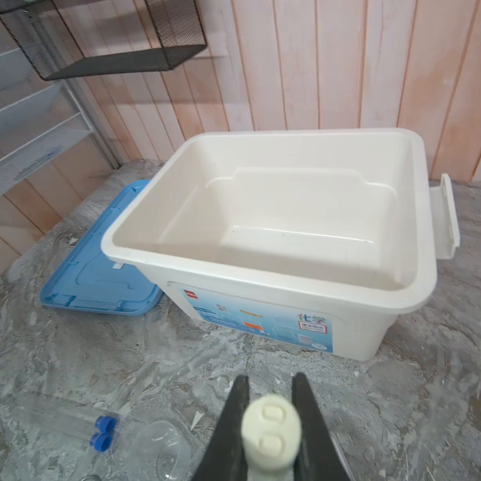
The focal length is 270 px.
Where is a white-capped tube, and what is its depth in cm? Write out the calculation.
Pixel: (269, 425)
Endpoints: (241, 437), (300, 437)
Size in pixels = 300 - 241 = 59 px
True size ≈ 1.5 cm
Distance = focal length · true size / size in pixels = 270 · 1.5 / 59 = 6.9 cm
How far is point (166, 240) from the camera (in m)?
0.37
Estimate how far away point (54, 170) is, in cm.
70.0
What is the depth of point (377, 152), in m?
0.34
